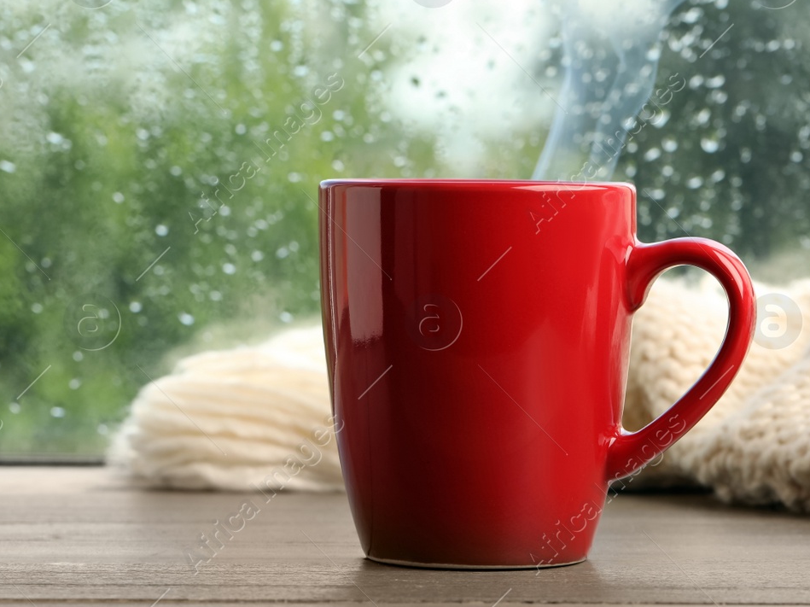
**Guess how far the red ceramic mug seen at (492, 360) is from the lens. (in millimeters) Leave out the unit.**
493

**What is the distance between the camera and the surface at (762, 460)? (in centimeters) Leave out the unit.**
61.7

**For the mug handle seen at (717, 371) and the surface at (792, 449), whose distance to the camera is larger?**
surface at (792, 449)

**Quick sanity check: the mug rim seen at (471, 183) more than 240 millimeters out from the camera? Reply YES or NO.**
YES.

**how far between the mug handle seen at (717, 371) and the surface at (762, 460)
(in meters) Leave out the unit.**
0.132

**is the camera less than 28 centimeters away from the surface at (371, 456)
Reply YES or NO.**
NO.

